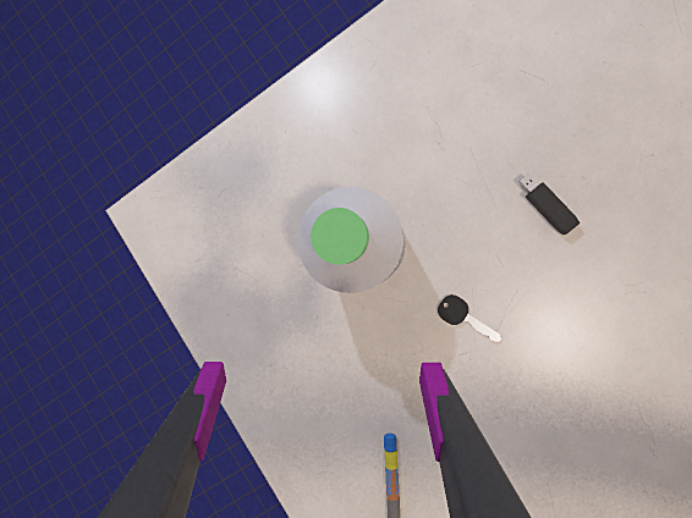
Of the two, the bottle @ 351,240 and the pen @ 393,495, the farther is the pen.
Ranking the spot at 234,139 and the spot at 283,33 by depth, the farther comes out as the spot at 283,33.
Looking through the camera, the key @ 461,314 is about 351 mm away.
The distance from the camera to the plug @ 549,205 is 334 mm.
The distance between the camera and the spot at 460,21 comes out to 357 mm.
